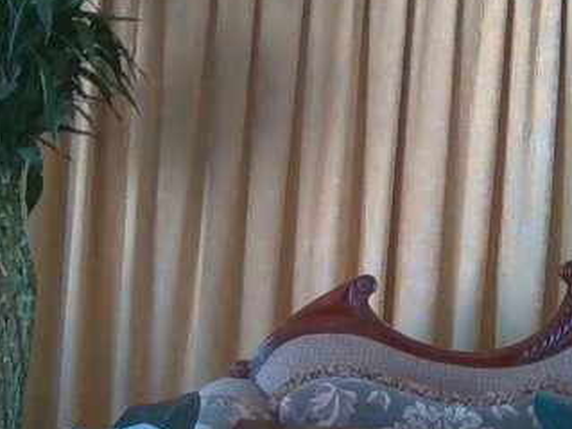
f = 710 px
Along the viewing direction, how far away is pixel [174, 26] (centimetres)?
254.1 cm.
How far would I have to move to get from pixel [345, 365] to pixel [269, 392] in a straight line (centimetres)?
20.5 cm.
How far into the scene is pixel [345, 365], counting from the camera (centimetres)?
171.7 cm.
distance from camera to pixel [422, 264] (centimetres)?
239.1 cm.
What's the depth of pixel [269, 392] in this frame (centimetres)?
176.3 cm.
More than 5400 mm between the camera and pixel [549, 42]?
No.
